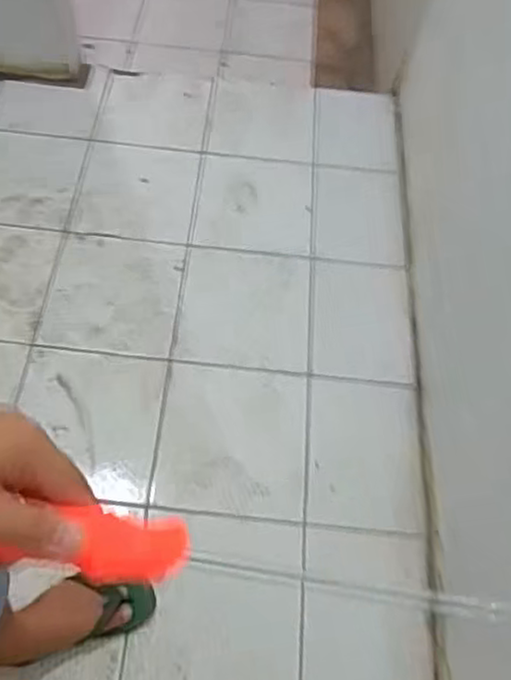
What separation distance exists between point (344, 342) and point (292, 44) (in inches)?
41.31

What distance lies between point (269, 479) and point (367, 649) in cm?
31.9

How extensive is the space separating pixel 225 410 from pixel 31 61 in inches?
41.49

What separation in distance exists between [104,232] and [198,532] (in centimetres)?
67.8

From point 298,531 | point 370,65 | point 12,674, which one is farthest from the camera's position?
point 370,65

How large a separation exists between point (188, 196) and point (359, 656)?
3.270 ft

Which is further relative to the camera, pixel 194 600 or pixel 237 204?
pixel 237 204

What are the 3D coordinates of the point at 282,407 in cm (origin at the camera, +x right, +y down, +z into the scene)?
(5.4, 12.6, 143.5)

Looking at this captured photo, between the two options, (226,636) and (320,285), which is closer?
(226,636)

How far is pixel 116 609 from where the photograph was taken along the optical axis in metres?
1.194

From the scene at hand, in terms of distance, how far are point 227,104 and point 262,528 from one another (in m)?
1.069

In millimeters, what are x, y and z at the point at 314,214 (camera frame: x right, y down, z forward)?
(143, -310, 1605)

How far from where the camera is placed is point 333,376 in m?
1.463

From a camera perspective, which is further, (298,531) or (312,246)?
(312,246)

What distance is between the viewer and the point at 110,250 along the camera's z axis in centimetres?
151.3

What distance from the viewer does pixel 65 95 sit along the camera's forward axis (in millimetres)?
1701

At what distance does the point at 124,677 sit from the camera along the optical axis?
120.0 cm

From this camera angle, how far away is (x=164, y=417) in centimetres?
140.5

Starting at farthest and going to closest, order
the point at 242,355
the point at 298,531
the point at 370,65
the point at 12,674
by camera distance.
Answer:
the point at 370,65 > the point at 242,355 > the point at 298,531 > the point at 12,674

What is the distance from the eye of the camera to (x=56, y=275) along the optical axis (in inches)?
58.10

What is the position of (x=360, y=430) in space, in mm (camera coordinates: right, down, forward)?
(210, 168, 1418)

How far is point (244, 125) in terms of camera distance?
67.95 inches

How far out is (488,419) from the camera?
1407 mm
